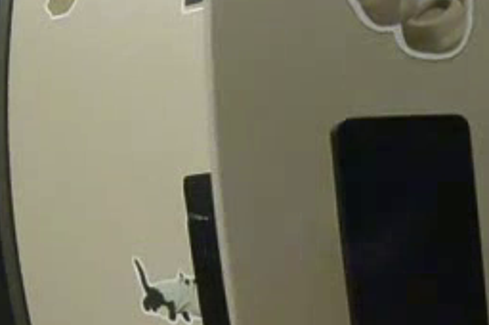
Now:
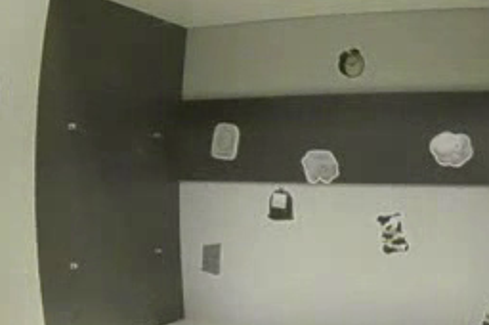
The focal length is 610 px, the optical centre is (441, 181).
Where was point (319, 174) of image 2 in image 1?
hidden
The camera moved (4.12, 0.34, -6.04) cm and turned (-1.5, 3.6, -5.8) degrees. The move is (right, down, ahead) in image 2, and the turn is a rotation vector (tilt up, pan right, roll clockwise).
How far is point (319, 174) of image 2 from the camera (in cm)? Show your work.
Same point in image 1: hidden, so can't triangulate
Estimated depth ≈ 36.0 cm
